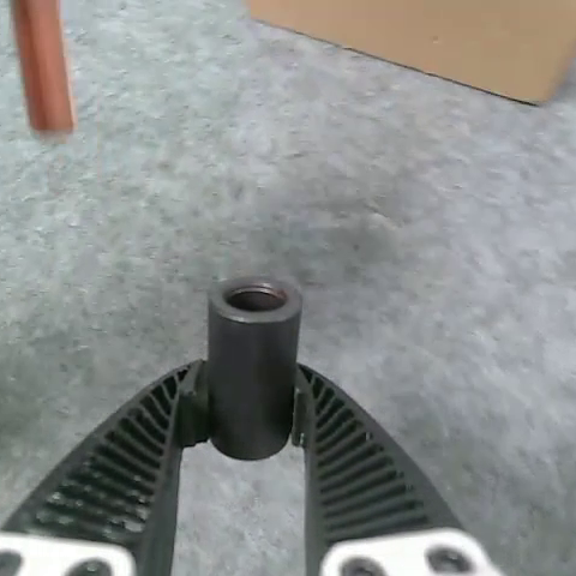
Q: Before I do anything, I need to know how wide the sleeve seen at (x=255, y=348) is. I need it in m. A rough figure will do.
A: About 0.02 metres
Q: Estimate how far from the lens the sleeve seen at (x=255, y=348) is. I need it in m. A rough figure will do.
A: About 0.11 metres
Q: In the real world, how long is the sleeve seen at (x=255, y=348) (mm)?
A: About 42 millimetres
